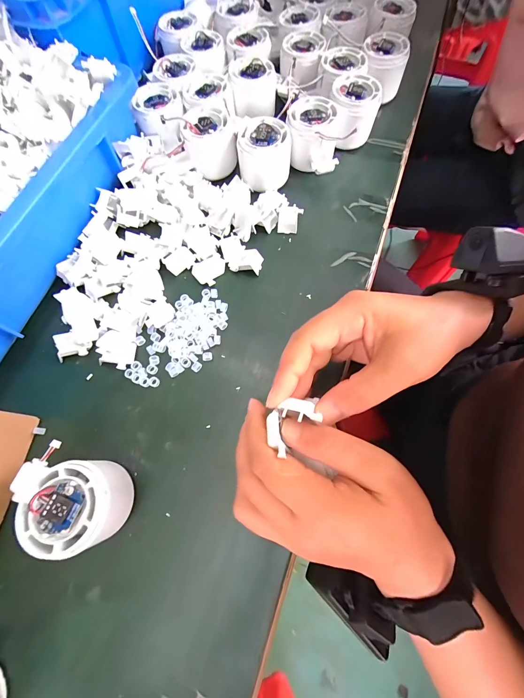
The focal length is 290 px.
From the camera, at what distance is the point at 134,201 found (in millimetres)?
313

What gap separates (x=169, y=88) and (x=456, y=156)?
0.621 metres

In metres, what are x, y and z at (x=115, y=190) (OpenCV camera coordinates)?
(-0.156, -0.169, 0.308)

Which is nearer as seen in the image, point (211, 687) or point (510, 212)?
point (211, 687)

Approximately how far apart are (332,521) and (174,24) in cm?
58.5

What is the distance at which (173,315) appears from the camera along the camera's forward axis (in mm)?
285

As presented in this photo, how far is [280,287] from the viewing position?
0.981ft

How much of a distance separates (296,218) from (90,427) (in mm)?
293

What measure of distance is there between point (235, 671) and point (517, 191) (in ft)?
2.535

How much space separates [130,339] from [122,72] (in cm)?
27.3

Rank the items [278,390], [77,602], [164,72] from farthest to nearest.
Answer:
[164,72] > [77,602] > [278,390]

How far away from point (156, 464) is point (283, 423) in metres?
0.134

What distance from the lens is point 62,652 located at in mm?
206

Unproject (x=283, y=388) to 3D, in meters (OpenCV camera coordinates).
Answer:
(0.013, 0.024, 0.176)

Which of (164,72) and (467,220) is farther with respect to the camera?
(467,220)

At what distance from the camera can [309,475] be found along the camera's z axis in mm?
162

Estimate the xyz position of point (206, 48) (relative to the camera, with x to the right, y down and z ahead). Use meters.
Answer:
(-0.069, -0.375, 0.360)

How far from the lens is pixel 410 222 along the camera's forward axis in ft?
2.265

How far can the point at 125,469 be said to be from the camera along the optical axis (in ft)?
0.790

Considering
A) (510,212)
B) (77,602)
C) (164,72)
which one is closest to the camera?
(77,602)

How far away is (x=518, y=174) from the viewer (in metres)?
0.520

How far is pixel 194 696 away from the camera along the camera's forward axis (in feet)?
0.633

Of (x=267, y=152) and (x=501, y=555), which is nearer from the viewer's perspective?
(x=501, y=555)
